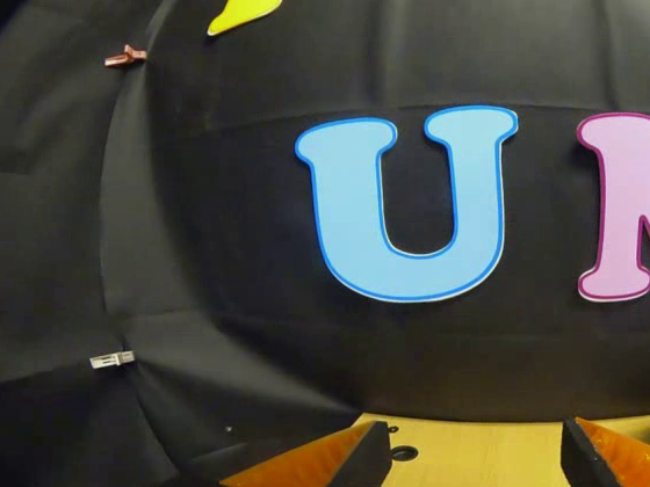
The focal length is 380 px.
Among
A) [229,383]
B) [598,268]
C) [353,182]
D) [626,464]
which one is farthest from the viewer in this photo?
[229,383]

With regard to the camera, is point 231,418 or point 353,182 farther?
point 231,418

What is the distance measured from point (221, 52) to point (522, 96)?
1.912ft

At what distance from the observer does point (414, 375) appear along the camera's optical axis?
58.1 cm

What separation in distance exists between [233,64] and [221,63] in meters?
0.046

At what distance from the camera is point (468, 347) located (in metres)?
0.521

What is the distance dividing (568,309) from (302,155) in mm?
473

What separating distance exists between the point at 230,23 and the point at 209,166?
0.332 metres

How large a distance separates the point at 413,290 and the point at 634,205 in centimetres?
34.2

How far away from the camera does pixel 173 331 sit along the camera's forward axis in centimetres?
71.6

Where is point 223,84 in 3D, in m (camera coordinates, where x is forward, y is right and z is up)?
(0.642, -0.225, 0.332)

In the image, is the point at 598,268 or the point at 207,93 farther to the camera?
the point at 207,93

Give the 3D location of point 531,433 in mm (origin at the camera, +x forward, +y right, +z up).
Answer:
(503, 331, -391)

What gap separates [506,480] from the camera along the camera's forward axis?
40.4 cm

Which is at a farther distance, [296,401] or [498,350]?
[296,401]

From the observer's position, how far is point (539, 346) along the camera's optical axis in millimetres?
464

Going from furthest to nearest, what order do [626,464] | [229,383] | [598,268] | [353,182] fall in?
1. [229,383]
2. [353,182]
3. [598,268]
4. [626,464]

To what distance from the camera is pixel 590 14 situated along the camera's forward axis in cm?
32.5

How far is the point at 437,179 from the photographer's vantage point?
477 millimetres

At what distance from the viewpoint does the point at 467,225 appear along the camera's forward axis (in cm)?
46.6

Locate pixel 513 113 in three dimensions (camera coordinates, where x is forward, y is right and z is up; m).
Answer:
(0.410, 0.228, 0.200)

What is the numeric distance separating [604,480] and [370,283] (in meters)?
0.487

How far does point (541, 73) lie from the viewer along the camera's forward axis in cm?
38.3
